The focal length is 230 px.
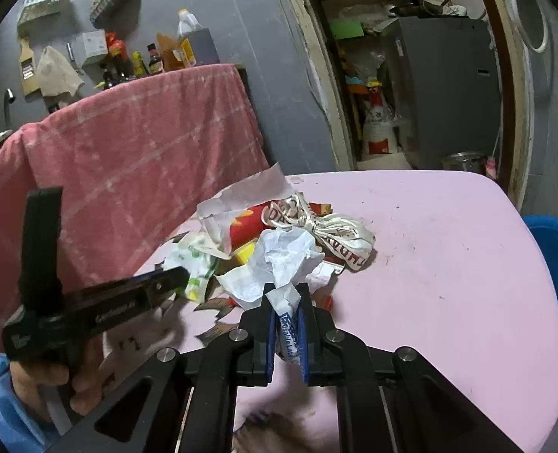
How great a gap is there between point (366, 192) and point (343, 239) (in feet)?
0.400

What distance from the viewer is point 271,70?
605 mm

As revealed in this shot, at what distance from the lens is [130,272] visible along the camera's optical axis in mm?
272

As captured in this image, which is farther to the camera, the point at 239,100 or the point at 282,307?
the point at 239,100

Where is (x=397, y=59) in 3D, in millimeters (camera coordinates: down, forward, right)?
(-840, 837, 587)

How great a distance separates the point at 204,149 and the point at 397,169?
118.8 centimetres

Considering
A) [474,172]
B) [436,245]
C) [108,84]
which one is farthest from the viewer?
[474,172]

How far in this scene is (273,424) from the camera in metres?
0.096

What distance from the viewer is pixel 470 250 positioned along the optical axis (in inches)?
5.87

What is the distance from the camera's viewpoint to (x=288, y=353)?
97 millimetres

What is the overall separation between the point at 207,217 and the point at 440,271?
19.9 centimetres

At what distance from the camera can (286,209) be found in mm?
200

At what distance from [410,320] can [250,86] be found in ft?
2.472

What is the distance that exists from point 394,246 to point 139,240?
1.078 ft

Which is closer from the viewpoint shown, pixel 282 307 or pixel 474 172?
pixel 282 307

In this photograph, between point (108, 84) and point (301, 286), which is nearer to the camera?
point (301, 286)

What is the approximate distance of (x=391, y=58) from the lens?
92.0 centimetres

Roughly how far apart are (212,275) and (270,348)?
142 millimetres

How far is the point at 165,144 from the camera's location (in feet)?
1.163

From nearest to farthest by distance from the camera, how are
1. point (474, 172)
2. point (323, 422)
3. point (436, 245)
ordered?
point (323, 422), point (436, 245), point (474, 172)

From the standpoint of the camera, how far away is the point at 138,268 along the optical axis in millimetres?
286

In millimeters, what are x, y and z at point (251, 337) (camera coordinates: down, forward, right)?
(40, 77, -10)

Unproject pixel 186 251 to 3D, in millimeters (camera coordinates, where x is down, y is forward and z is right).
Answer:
(25, 221, -92)
